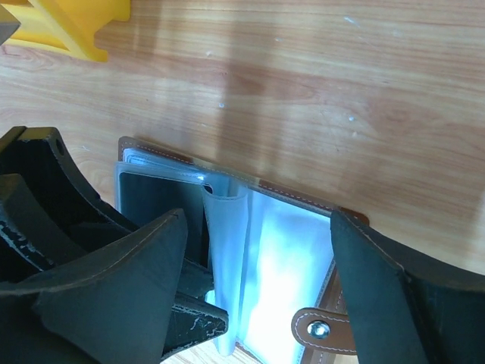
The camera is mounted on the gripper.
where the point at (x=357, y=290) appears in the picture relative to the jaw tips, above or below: below
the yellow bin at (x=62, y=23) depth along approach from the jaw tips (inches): 2.8
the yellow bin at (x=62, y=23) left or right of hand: left
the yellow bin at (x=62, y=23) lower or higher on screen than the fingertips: higher
